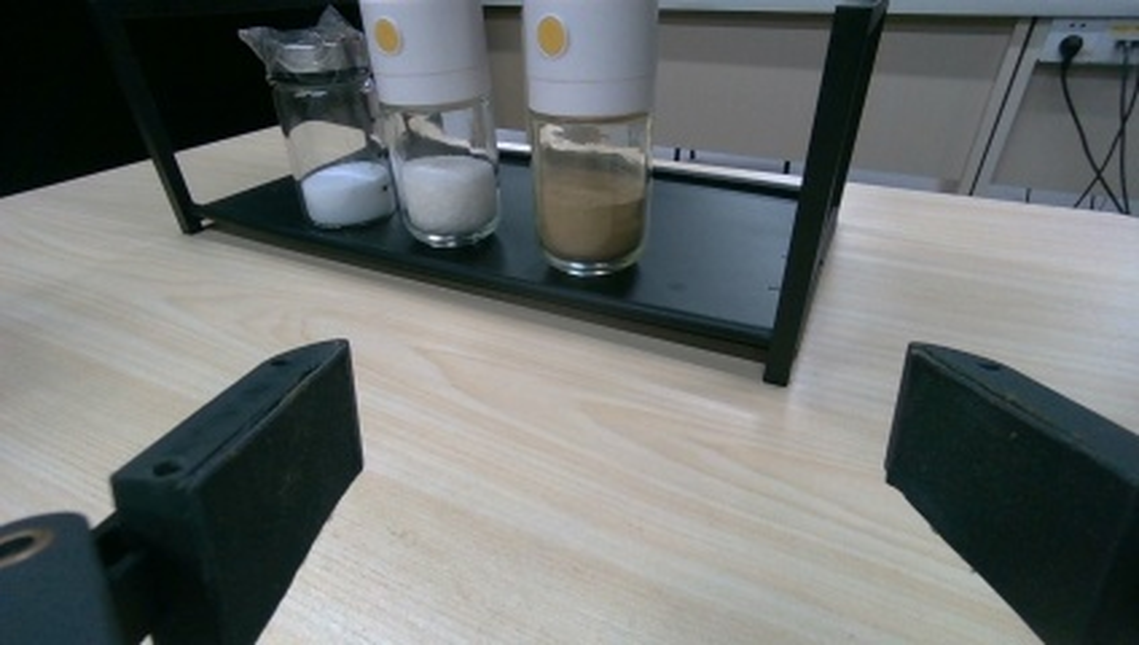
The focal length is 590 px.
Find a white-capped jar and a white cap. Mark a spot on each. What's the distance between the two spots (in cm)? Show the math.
White-capped jar: at (425, 33), depth: about 27.4 cm
White cap: at (586, 36), depth: about 23.8 cm
Difference across the image: about 7.7 cm
Depth difference = 27.4 - 23.8 = 3.6 cm
Total distance = sqrt(difference across the image^2 + depth difference^2) = sqrt(7.7^2 + 3.6^2) = 8.5 cm
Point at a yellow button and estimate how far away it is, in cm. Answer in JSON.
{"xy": [552, 30], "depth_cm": 24.1}
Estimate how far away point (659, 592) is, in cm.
16.4
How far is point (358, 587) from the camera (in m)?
0.166
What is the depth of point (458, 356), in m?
0.265
